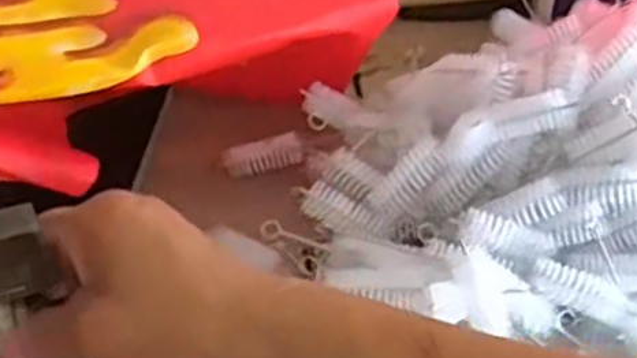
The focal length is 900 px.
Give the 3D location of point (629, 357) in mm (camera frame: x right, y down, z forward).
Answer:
(156, 90, 450)

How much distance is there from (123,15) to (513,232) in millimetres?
260

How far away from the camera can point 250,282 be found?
1.144ft

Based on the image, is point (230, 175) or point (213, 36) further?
point (230, 175)

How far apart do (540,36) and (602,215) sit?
0.502 feet

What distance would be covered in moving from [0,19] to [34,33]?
22 mm

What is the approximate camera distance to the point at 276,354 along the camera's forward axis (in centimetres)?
33.4

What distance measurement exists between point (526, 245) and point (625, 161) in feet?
0.215

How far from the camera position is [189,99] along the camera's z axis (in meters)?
0.638

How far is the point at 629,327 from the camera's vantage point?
45.1 centimetres

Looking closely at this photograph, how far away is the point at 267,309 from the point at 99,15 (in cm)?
27.0

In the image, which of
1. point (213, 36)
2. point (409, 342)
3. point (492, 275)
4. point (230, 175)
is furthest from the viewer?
point (230, 175)

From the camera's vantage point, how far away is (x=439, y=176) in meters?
0.491

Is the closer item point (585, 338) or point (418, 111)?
point (585, 338)

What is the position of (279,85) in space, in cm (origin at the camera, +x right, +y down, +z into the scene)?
(-2.5, -6.0, 58.4)

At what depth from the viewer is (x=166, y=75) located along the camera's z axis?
50.5 cm

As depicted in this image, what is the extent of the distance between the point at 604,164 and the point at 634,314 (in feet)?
0.255

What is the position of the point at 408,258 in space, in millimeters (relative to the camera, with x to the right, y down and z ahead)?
(46, 41, 458)

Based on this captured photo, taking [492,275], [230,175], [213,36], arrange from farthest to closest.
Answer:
[230,175], [213,36], [492,275]

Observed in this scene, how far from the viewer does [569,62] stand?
49.0 centimetres

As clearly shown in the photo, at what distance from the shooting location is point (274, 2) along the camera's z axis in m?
0.527

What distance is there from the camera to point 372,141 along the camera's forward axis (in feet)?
1.747
